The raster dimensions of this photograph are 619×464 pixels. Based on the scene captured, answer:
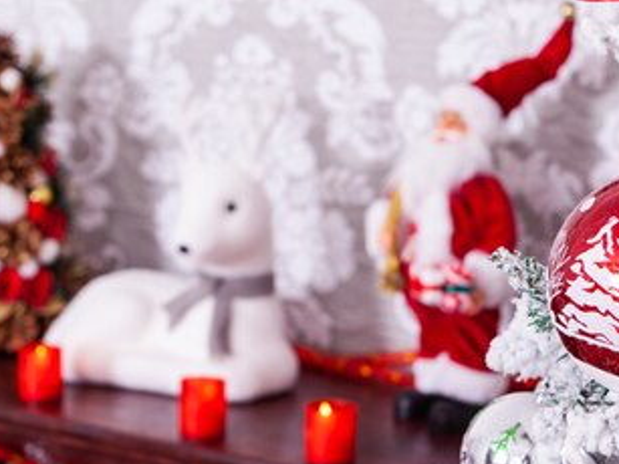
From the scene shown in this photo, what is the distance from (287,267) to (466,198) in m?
0.38

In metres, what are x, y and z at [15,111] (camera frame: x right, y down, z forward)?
(-0.36, -0.15, 1.76)

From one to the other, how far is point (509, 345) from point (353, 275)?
0.85 metres

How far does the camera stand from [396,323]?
5.65 feet

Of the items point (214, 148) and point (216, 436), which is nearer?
point (216, 436)

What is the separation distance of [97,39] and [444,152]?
0.62 meters

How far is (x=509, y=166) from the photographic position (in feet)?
5.30

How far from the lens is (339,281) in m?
1.76

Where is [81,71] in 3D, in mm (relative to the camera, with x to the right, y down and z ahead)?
(-300, -211, 1898)

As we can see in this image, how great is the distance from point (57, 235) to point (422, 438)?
571 mm

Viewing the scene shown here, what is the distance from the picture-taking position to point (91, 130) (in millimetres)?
1908

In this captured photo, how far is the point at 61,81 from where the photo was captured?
192 cm

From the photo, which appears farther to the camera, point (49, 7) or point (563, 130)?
point (49, 7)

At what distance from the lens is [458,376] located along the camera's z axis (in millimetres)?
1492

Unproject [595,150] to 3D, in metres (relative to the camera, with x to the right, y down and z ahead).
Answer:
(0.32, -0.09, 1.57)

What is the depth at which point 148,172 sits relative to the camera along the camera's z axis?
1.87 meters

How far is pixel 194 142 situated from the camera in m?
1.82

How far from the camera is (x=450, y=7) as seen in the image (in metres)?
1.63

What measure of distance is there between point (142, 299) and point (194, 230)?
153 mm

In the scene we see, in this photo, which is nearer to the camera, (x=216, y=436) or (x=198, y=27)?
(x=216, y=436)

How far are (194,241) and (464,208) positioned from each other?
31 cm
